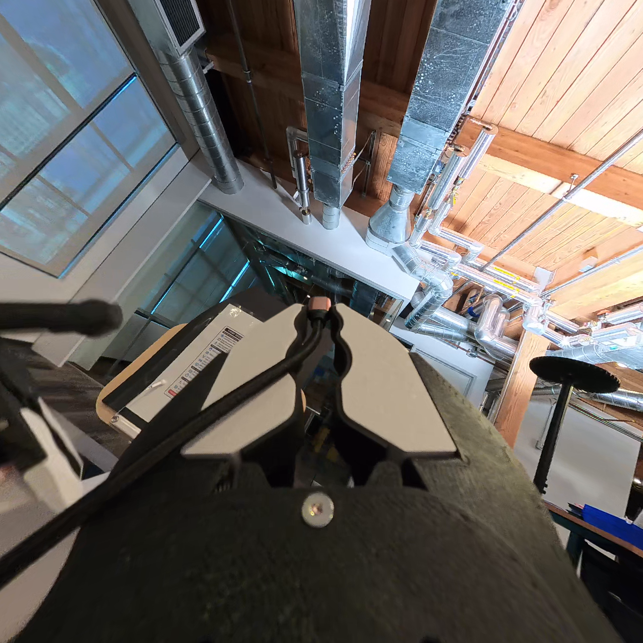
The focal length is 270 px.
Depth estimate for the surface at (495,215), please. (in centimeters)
about 274.6 cm

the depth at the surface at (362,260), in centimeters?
about 311.5 cm

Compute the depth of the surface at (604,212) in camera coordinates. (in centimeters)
about 194.2 cm

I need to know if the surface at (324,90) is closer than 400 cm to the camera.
yes

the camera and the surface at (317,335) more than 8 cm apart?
yes

